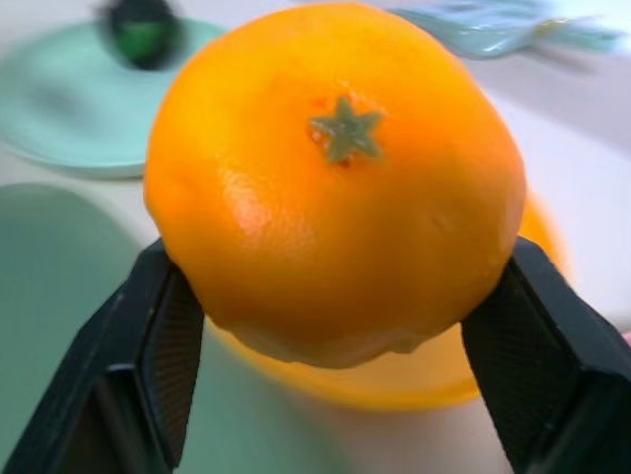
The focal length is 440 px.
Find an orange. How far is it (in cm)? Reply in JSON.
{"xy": [334, 183], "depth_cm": 6.1}
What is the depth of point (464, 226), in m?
0.06
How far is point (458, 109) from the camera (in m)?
0.07
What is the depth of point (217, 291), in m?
0.07
